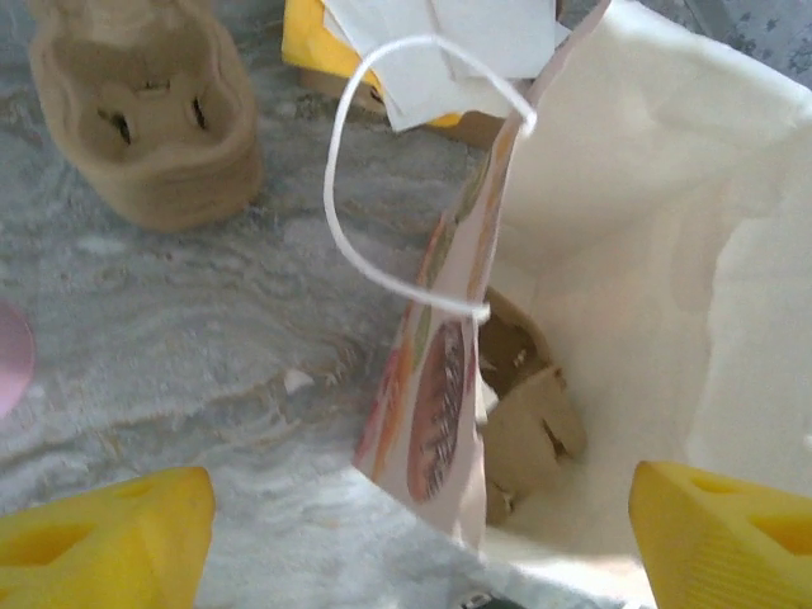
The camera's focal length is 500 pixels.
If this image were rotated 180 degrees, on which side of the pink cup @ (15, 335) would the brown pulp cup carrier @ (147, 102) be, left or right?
Left

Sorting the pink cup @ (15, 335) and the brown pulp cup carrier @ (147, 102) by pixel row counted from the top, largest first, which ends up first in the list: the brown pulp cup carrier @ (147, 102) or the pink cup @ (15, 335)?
The pink cup

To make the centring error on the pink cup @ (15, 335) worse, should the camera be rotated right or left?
Right

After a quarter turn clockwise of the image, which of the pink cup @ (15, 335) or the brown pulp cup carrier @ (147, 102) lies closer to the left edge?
The pink cup

